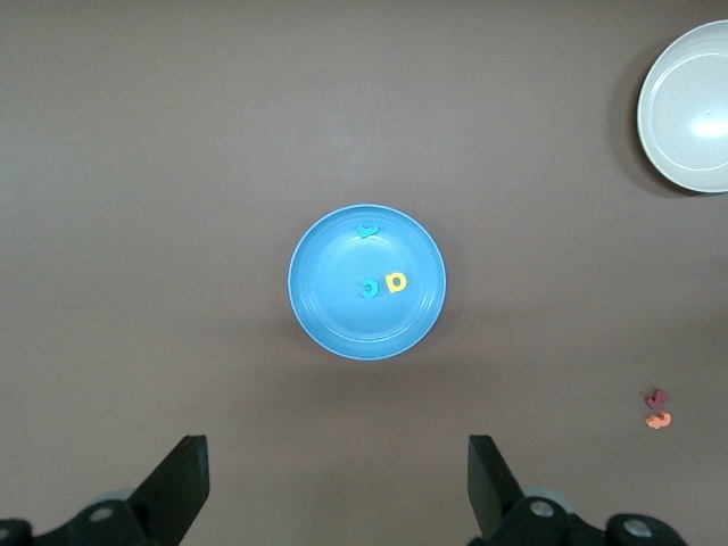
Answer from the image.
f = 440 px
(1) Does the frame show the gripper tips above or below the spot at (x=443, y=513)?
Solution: The gripper tips appear above the spot at (x=443, y=513) in the frame.
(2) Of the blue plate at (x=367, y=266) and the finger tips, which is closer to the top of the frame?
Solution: The blue plate at (x=367, y=266) is closer to the top edge than the finger tips.
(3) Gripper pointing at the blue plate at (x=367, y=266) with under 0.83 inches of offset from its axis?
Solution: No.
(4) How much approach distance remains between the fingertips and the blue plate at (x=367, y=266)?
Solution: Looks like 16.1 inches.
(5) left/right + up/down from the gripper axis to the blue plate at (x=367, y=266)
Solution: Shift 0.4 inches to the right and 1.6 inches up.
